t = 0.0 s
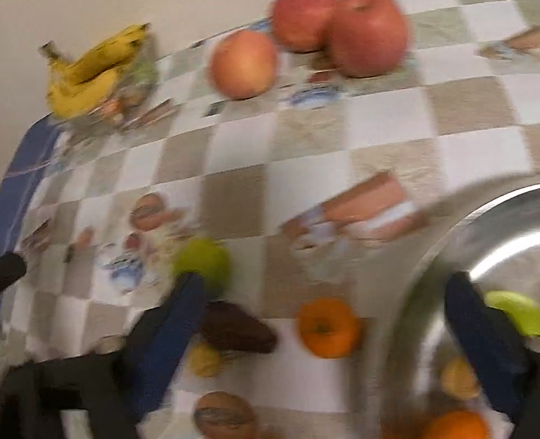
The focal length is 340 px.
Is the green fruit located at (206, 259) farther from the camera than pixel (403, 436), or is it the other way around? The green fruit located at (206, 259)
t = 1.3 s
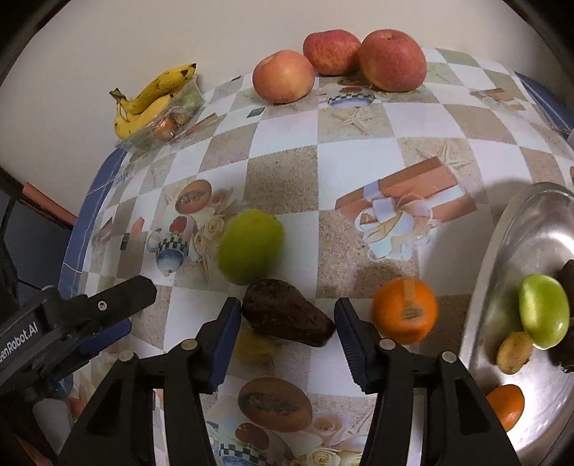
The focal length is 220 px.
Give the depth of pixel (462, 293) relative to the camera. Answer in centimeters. ~10.1 centimeters
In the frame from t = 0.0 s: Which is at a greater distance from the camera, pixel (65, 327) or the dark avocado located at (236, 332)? Pixel (65, 327)
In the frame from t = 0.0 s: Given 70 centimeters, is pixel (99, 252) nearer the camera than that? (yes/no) Yes
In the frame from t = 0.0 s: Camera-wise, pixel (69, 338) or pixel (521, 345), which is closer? Pixel (521, 345)
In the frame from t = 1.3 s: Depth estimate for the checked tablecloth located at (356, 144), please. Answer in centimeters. ~15.8 centimeters
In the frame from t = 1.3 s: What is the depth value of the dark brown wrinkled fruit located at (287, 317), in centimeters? ~11.2 centimeters
